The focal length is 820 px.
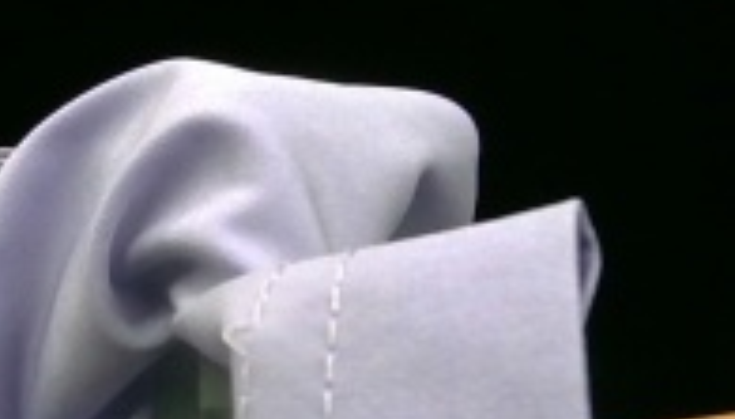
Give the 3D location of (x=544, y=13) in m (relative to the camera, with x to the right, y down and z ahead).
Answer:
(0.255, -0.289, 1.321)

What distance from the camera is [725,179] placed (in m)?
1.38

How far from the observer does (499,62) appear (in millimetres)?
1354

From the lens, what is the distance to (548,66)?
134.7 centimetres

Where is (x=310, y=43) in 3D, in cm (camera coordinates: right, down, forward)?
(-9.8, -26.9, 137.2)

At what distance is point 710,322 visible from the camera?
4.827ft

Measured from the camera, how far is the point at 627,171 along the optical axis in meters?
1.40

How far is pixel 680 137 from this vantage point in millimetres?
1365

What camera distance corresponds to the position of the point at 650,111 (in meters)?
1.36

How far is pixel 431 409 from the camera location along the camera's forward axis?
71 mm

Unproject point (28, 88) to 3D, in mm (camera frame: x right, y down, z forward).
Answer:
(-627, -227, 1458)

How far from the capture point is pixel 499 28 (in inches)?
52.54
